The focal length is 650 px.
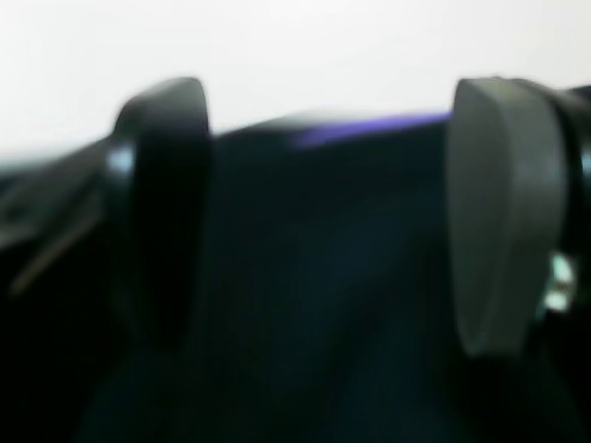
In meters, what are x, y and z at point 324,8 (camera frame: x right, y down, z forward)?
(0.011, -0.078, 0.232)

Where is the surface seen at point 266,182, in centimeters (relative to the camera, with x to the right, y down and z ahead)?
(-0.9, -1.3, 21.7)

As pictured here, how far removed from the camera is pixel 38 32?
0.197 meters

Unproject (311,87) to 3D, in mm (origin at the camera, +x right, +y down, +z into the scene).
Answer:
(6, -48, 228)

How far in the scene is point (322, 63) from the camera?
23.0 centimetres

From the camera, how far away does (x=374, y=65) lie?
23.8 centimetres

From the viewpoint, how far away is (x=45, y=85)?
0.647 feet

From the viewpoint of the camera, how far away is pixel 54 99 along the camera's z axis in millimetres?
198

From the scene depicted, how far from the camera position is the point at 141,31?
0.208m

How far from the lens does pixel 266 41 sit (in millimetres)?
223

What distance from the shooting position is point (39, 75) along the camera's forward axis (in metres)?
0.197

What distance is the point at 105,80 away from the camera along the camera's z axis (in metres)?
0.203

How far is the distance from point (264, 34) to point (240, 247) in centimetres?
7.5
